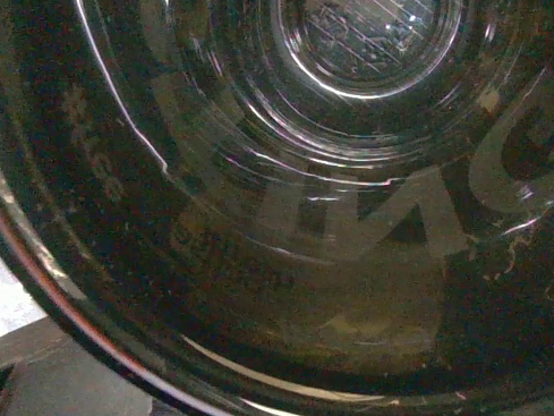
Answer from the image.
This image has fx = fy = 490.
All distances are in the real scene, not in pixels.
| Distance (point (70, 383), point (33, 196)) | 4 centimeters |
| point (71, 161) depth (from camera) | 6 centimeters |
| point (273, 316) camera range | 8 centimeters |
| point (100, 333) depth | 6 centimeters |
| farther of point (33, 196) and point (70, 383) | point (70, 383) |
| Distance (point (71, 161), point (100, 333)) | 2 centimeters |
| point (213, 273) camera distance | 8 centimeters |
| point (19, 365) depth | 8 centimeters |
